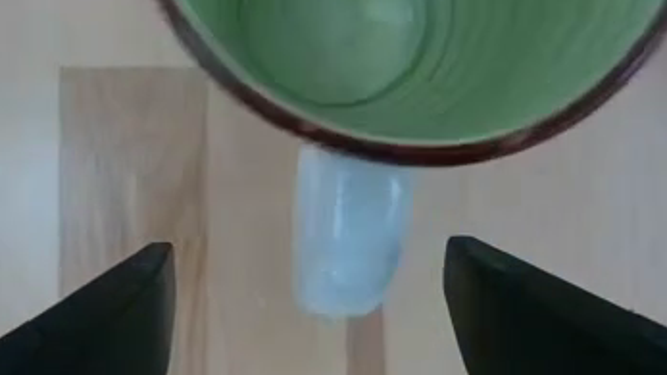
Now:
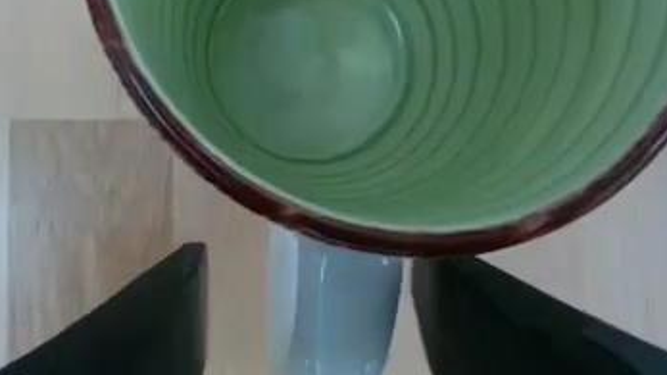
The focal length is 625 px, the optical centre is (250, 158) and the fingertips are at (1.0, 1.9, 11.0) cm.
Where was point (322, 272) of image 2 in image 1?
[339, 186]
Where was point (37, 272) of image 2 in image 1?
[85, 207]
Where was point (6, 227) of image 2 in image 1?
[57, 166]
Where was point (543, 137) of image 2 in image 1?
[532, 73]
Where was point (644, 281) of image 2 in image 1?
[651, 224]
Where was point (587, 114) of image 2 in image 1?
[570, 51]
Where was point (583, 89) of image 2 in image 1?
[569, 29]
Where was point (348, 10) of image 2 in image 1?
out of view
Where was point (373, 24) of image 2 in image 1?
out of view
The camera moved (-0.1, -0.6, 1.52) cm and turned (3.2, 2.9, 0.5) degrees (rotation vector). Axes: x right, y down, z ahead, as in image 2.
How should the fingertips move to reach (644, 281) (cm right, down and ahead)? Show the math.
In image 1: (651, 224)
Lens distortion: small
Corrected for the turn = (651, 224) rotated by (-3.2, -2.9, -0.5) degrees = (611, 254)
Disparity in x = 611 - 644 = -33 px
Pixels from centre = 611 - 250 = 361 px
Depth = (focal length * move right - pixels from centre * move ahead) / disparity = (625 * (-0.1) - 361 * 1.52) / (-33) = (-62.5 - 548.72) / (-33) = -611.22 / (-33) = 18.5 cm
Right of the camera = (x - centre x) * depth / focal length = (644 - 250) * 18.5 / 625 = 11.7 cm
Down from the camera = (y - centre y) * depth / focal length = (281 - 158) * 18.5 / 625 = 3.6 cm
Offset = (right, down, depth) - fingertips = (11.7, 3.6, 18.5) - (1.0, 1.9, 11.0) = (10.7, 1.7, 7.5) cm
Would the fingertips close on that exact spot? no
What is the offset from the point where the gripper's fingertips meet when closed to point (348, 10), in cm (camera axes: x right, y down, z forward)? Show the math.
In image 1: out of view, so can't triangulate
Depth ~ 16.4 cm
Right of the camera = (x - centre x) * depth / focal length = (348 - 250) * 16.4 / 625 = 2.6 cm
Down from the camera = (y - centre y) * depth / focal length = (10 - 158) * 16.4 / 625 = -3.9 cm
Offset = (right, down, depth) - fingertips = (2.6, -3.9, 16.4) - (1.0, 1.9, 11.0) = (1.6, -5.8, 5.4) cm
Would the fingertips close on that exact spot? no
